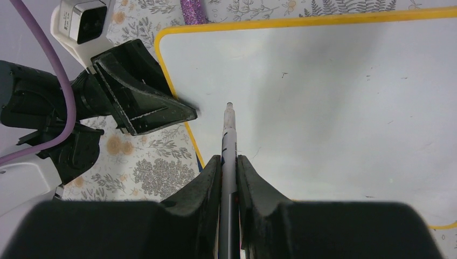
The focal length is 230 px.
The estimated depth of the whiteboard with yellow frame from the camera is 222 mm.
